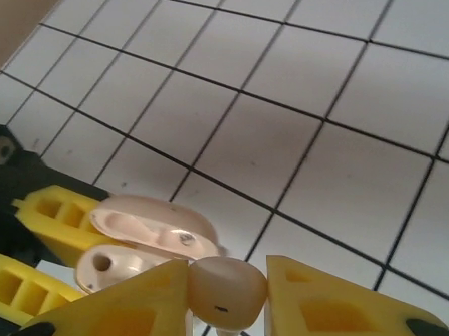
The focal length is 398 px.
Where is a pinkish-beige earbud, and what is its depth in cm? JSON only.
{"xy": [226, 289], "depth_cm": 8.1}
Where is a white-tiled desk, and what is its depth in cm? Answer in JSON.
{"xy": [349, 91], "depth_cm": 38.6}
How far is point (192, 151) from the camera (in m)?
0.417
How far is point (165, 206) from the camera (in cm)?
15.6
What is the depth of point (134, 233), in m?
0.163
